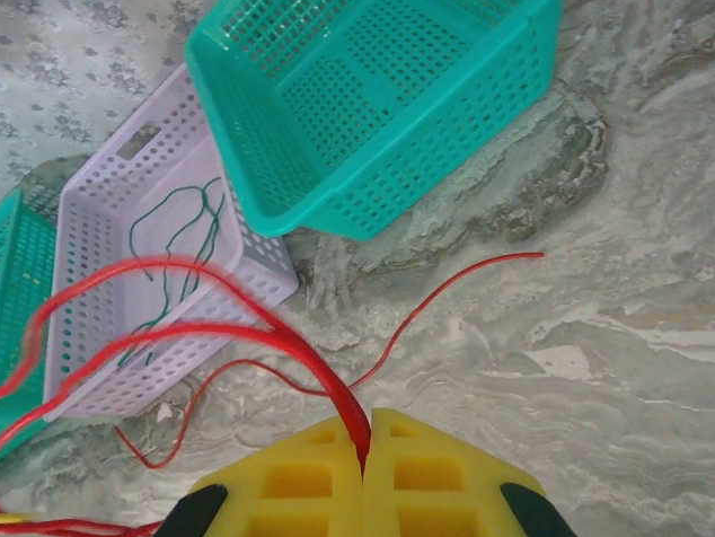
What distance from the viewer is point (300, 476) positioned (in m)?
0.073

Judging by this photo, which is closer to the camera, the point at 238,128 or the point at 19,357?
the point at 238,128

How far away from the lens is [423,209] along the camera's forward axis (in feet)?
1.155

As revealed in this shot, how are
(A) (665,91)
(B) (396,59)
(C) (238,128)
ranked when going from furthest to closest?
1. (B) (396,59)
2. (C) (238,128)
3. (A) (665,91)

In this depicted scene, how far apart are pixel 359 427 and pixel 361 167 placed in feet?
0.644

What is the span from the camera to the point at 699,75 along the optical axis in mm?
276

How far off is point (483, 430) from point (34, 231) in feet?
2.055

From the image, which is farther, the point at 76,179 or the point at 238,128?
the point at 76,179

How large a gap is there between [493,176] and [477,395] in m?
0.160

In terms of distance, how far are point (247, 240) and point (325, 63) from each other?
0.266m

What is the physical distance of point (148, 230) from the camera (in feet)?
1.877

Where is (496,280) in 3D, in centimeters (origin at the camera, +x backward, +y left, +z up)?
(-29.7, -9.4, -0.8)

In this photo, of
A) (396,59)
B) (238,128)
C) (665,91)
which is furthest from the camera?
(396,59)

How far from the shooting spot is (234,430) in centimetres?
37.1

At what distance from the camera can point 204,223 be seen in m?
0.507

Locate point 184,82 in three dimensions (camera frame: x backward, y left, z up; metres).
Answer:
(-0.528, 0.209, 0.224)

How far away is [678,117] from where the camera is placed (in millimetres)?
273

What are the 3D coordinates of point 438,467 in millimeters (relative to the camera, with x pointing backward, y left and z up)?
(-72, -13, -33)

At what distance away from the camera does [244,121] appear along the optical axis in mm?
405

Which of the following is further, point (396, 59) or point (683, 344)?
point (396, 59)

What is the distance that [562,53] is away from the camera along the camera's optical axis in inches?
13.22

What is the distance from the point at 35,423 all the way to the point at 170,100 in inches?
16.24

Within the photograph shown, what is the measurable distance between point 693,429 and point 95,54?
67.3cm
